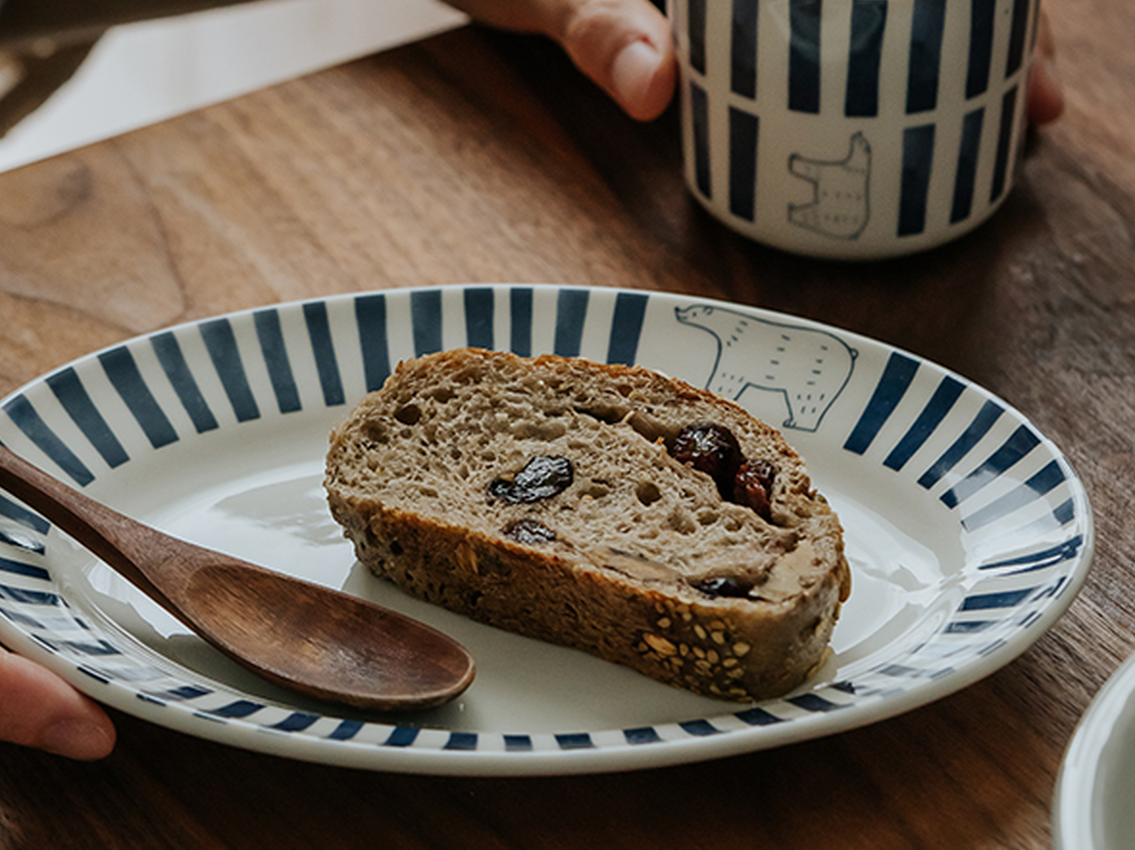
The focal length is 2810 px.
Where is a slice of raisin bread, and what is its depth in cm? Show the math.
Pixel: (595, 516)
Edges: (337, 431), (845, 597)
Size in the image = sqrt((845 - 337)^2 + (597 - 431)^2) = 534 px
True size: about 10.8 cm
Distance = focal length * true size / size in the image = 2810 * 10.8 / 534 = 56.8 cm
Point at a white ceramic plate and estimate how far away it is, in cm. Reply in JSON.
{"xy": [529, 700], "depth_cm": 54.3}
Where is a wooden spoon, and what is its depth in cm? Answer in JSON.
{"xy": [195, 577], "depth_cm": 56.0}
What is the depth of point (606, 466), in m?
0.580
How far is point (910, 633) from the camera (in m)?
0.550
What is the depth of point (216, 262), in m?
0.680
